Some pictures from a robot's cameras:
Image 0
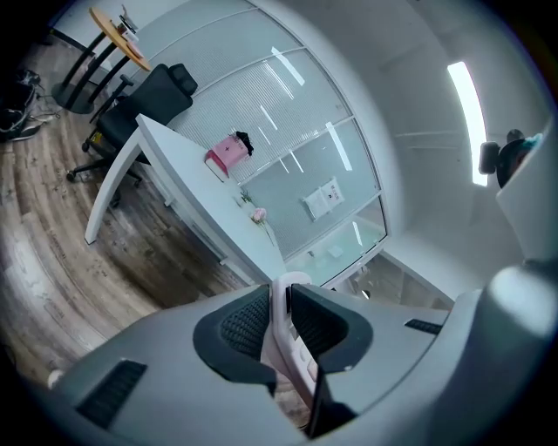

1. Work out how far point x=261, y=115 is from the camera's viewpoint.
Around 1139 millimetres.
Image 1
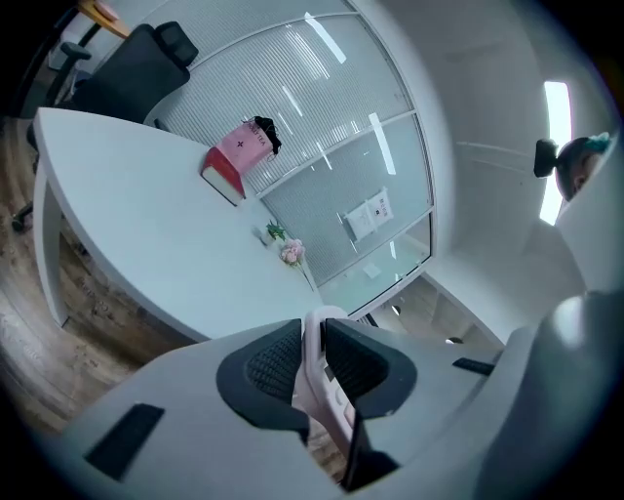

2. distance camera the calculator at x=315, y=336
The depth is 104 millimetres.
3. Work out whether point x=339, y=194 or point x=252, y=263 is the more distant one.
Point x=339, y=194, I'd say.
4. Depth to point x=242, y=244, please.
Estimated at 399 millimetres.
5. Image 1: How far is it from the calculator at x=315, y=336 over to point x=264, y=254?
Looks like 446 millimetres.
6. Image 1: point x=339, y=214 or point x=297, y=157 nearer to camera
Point x=297, y=157 is the nearer one.
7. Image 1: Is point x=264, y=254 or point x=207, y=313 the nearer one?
The closer one is point x=207, y=313.
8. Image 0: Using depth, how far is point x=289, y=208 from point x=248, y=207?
About 592 millimetres.
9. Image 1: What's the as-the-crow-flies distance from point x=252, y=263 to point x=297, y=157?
approx 913 millimetres
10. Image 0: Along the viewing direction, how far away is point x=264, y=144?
The depth is 1250 millimetres.
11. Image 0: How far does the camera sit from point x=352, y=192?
Roughly 1628 millimetres from the viewpoint.
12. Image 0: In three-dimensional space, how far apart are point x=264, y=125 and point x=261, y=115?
Around 120 millimetres.
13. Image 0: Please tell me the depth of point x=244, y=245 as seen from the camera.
It's 498 millimetres away.
